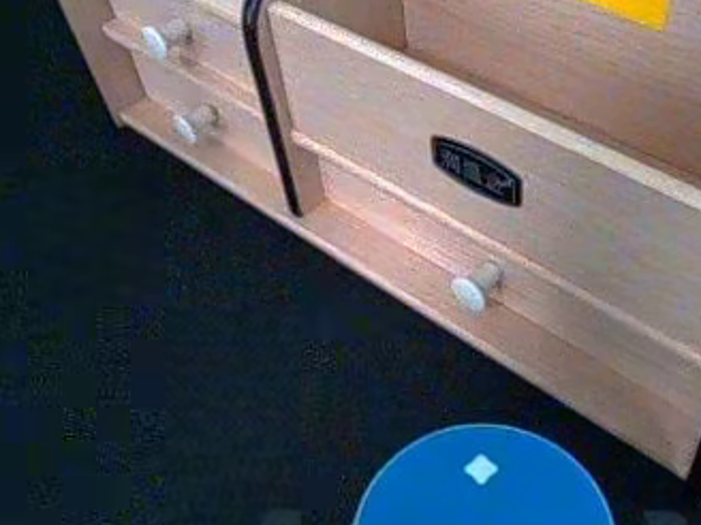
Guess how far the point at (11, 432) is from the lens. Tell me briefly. 10.6 inches.
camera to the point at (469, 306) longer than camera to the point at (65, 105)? no
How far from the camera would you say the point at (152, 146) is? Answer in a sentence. I'd estimate 14.0 inches.
